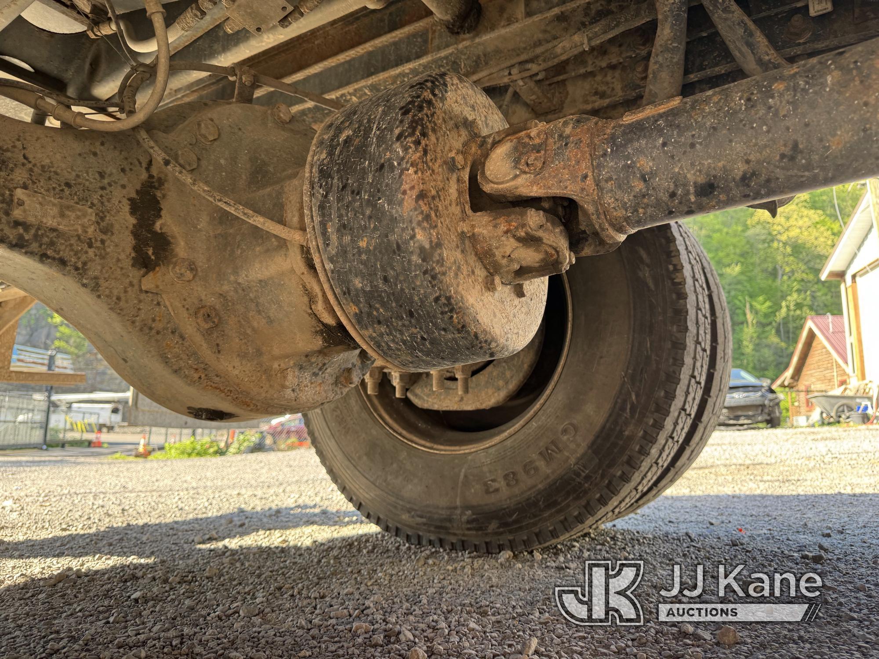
<question>At what distance from the camera does the rear tire at (560, 417) appear? Reply in plain English.</question>
<answer>The rear tire at (560, 417) is at a depth of 146 centimetres.</answer>
